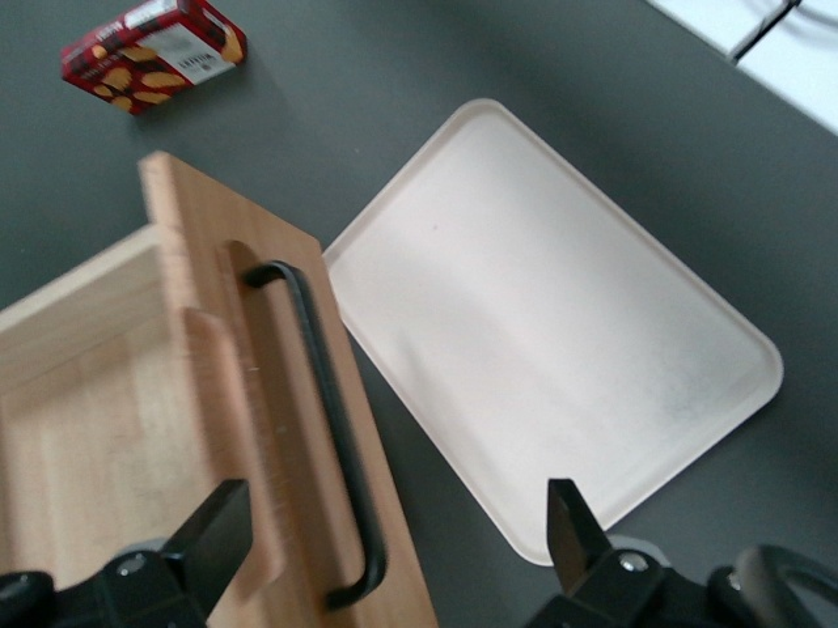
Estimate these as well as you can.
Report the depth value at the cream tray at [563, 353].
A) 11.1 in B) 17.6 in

B

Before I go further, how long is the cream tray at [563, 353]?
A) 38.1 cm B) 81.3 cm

A

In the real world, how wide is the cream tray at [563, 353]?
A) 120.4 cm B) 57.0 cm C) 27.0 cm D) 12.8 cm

C

